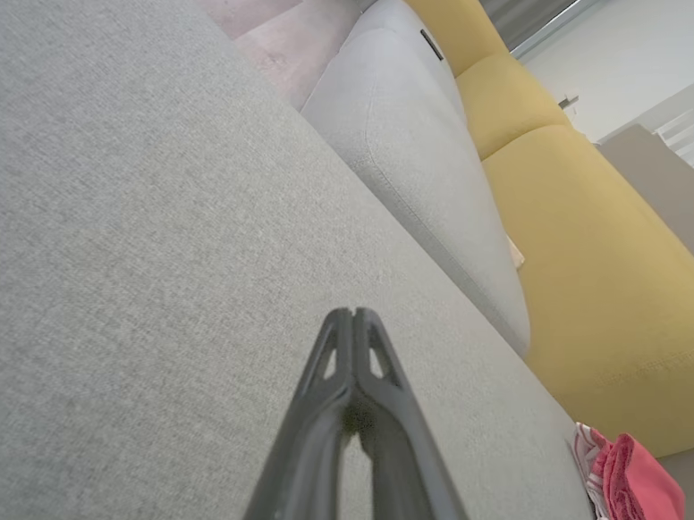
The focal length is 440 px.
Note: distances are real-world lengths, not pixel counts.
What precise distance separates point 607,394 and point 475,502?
64.6 cm

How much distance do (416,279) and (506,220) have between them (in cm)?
101.9

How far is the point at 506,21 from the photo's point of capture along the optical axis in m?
3.321

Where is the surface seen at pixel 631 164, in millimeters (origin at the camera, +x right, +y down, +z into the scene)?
(1055, -354, 1612)

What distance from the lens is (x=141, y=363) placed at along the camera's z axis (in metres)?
0.155

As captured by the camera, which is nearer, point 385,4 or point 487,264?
point 487,264

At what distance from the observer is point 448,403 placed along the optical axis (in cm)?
30.9

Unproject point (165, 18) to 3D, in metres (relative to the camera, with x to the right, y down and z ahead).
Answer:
(-0.122, -0.163, 0.300)

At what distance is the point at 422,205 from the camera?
27.07 inches

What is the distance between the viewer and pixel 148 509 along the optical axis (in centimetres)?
13.4

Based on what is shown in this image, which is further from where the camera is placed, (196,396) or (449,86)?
(449,86)

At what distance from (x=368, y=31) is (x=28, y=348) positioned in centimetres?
155.6

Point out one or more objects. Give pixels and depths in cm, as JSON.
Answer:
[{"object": "garment", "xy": [641, 506], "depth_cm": 42.5}]

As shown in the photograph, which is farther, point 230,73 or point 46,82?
point 230,73

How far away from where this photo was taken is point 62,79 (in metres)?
0.195

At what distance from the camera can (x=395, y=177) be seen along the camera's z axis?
26.07 inches

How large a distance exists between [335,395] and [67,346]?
0.109 meters

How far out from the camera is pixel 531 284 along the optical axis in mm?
1039
